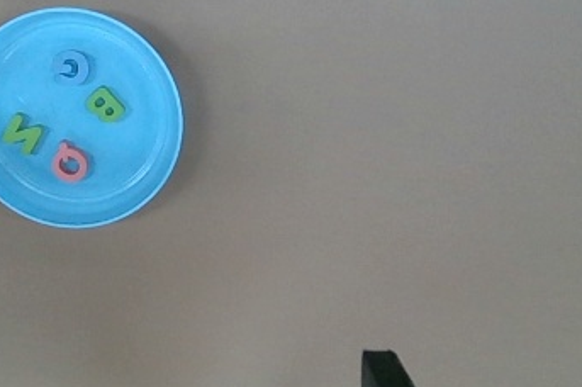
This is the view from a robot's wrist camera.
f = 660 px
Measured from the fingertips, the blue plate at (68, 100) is 448 millimeters away.
